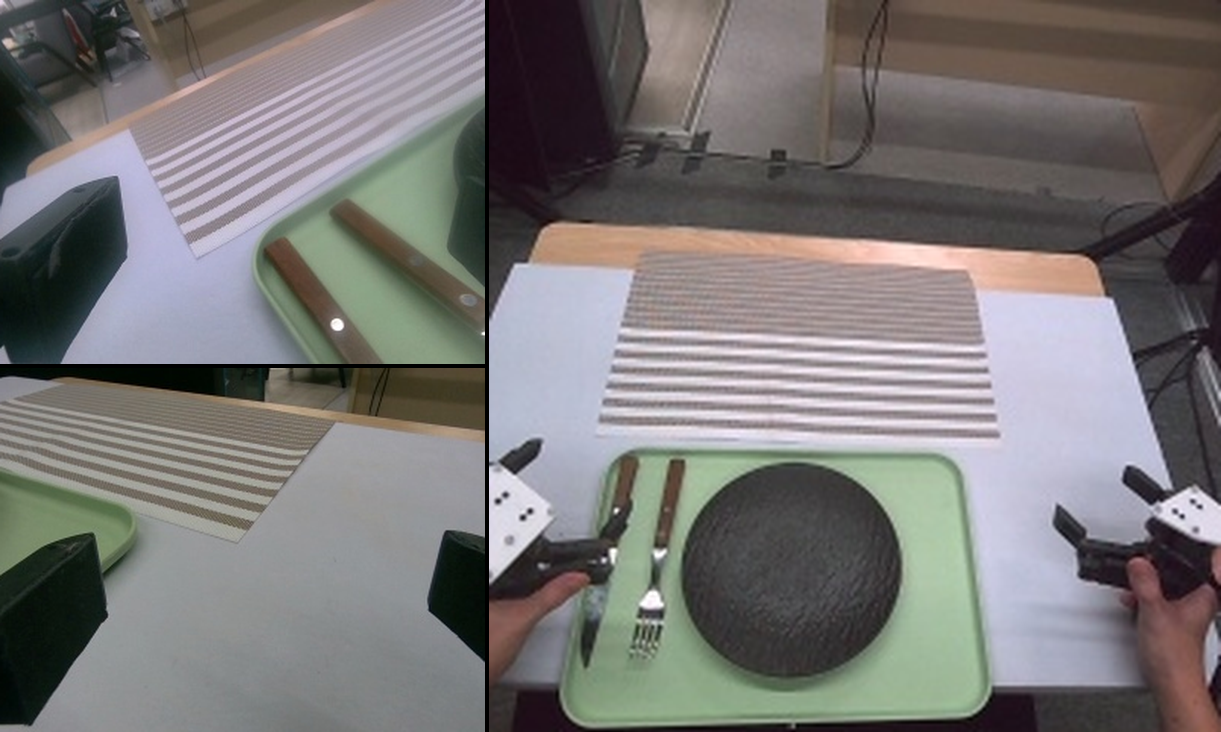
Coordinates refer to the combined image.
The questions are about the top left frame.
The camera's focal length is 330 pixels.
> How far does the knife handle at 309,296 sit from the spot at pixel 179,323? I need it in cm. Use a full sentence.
The distance of the spot at pixel 179,323 from the knife handle at 309,296 is about 7.6 cm.
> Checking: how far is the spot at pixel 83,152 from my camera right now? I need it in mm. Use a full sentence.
From the viewpoint of this photo, the spot at pixel 83,152 is 390 mm away.
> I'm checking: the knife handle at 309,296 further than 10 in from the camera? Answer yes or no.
no
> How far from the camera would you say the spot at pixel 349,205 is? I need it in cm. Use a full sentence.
Looking through the camera, the spot at pixel 349,205 is about 19.9 cm away.
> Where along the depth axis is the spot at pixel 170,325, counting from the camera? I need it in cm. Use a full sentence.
The spot at pixel 170,325 sits 18.6 cm from the camera.
